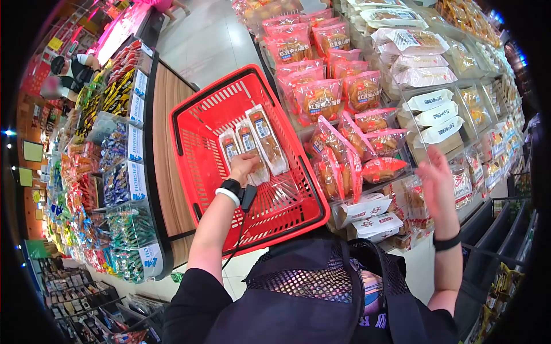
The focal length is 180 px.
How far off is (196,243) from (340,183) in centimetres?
33.8

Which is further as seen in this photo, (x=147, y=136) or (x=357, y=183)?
(x=147, y=136)

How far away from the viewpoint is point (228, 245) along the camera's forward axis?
0.445 meters

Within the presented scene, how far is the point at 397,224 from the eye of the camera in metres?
0.319

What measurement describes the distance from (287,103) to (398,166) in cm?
35.9

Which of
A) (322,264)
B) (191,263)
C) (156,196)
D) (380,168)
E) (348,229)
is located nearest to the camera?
(322,264)

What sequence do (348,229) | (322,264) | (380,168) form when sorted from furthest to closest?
(348,229) → (380,168) → (322,264)

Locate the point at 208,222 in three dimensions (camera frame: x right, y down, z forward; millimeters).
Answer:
(-144, 116, 347)

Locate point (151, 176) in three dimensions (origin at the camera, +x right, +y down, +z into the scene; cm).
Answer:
(-60.3, 3.7, 70.5)

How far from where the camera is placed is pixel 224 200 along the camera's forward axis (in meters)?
0.402

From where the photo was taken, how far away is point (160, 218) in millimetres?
692

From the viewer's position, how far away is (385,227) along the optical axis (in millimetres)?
325

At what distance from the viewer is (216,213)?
1.217 ft

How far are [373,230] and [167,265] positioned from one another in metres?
0.857

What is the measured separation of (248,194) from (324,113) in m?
0.294

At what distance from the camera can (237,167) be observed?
47.1 cm

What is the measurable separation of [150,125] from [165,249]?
2.123 feet

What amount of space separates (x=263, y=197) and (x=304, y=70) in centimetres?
44.3

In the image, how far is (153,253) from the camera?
1.897 ft

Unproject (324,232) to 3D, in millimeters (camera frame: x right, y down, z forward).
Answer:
(118, 154, 394)

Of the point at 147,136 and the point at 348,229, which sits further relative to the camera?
the point at 147,136

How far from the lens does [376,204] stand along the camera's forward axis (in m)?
0.354

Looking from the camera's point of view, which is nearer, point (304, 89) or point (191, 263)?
point (191, 263)
